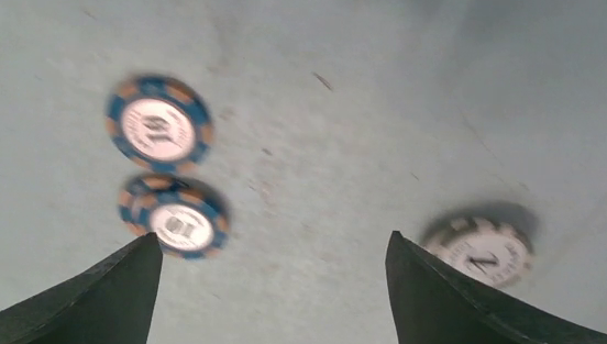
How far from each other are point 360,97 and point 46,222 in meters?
0.15

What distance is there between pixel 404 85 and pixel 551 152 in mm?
62

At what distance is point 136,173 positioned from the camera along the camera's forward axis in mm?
193

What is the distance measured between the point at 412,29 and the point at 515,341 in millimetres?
106

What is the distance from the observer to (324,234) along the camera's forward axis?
0.684 feet

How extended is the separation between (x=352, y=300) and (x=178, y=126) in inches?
4.84

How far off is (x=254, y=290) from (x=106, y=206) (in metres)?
0.08

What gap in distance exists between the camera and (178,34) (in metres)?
0.16

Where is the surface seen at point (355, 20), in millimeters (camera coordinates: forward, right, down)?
(152, 16, -47)

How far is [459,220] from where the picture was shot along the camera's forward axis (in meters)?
0.20

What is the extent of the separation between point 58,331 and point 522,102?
0.15 metres

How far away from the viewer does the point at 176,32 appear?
156 millimetres

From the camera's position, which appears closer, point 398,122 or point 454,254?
point 398,122

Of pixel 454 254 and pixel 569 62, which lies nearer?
pixel 569 62

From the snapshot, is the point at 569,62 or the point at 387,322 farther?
the point at 387,322

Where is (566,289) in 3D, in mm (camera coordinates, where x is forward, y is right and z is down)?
(222, 121, 54)

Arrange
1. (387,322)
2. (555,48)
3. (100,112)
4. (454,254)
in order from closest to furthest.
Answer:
(555,48)
(100,112)
(454,254)
(387,322)

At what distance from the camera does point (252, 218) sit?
205 millimetres

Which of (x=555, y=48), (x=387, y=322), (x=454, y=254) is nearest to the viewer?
(x=555, y=48)

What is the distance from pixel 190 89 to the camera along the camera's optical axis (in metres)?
0.17

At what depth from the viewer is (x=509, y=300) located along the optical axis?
9.6 cm

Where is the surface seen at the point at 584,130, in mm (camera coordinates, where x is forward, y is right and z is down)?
(171, 98, -14)

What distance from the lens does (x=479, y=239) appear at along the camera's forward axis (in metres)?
0.19
